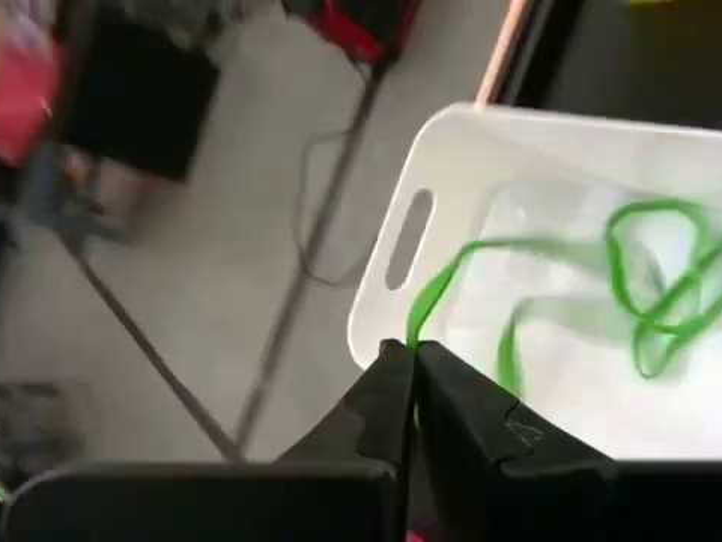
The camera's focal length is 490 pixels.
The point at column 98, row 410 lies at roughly 2.610m from the camera.
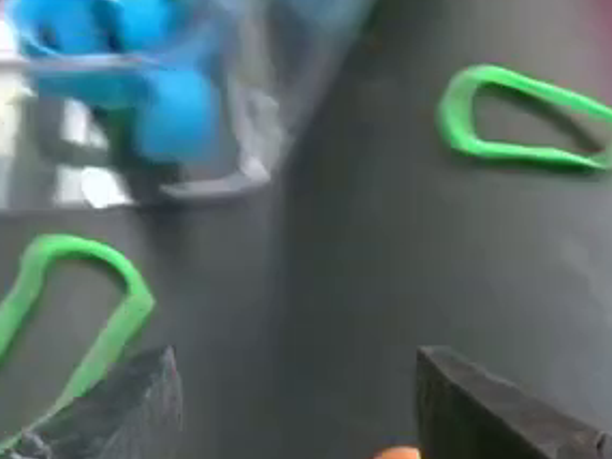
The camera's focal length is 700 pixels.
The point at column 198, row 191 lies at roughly 0.224m from the camera.
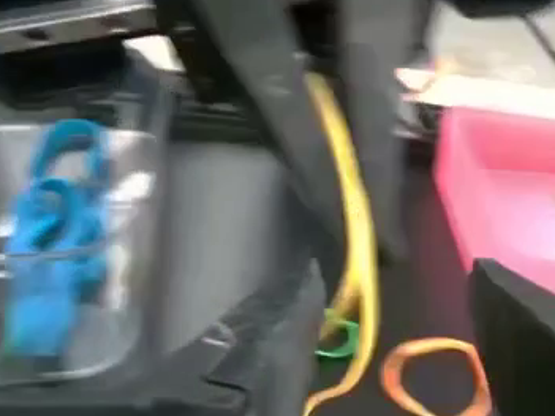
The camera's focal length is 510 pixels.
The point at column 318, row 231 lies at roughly 0.384m from the camera.
